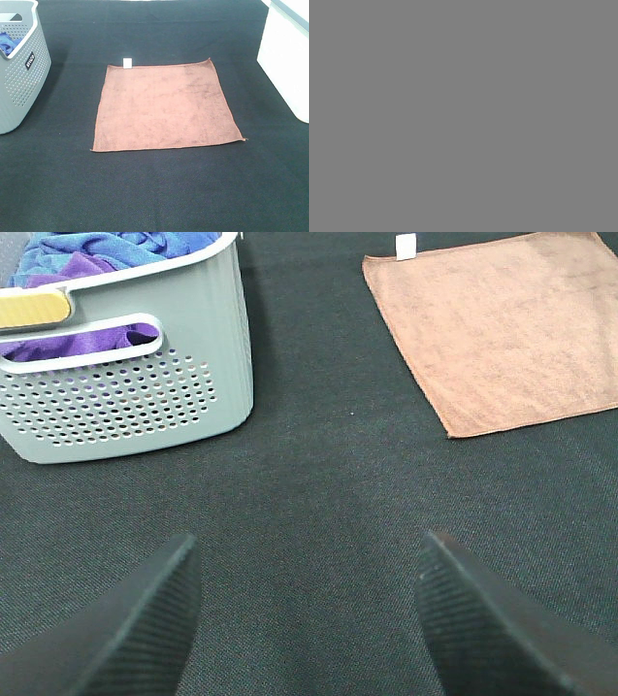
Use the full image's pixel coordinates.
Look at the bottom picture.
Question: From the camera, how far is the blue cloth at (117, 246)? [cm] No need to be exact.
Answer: 50 centimetres.

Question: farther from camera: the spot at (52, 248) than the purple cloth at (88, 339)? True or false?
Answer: True.

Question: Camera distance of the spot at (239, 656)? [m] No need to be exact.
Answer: 0.35 metres.

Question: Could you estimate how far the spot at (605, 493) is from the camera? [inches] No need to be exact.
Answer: 17 inches.

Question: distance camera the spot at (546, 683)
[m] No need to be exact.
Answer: 0.06 metres.

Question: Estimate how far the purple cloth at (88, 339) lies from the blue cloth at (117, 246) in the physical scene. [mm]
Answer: 197 millimetres.

